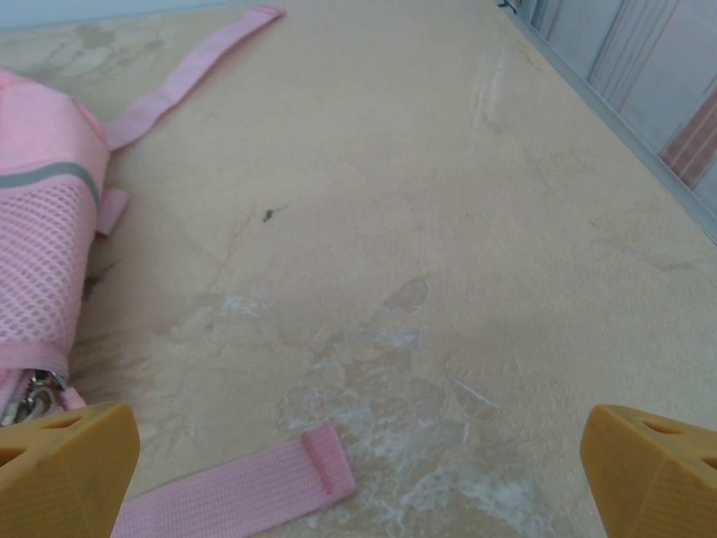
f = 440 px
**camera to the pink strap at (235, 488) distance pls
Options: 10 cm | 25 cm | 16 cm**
16 cm

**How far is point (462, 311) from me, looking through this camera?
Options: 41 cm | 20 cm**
20 cm

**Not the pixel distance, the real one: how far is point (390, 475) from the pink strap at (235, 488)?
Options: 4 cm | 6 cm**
6 cm

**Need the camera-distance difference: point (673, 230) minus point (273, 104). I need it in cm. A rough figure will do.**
-6 cm

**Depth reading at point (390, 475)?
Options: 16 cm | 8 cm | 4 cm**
16 cm

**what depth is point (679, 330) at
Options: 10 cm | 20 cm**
20 cm

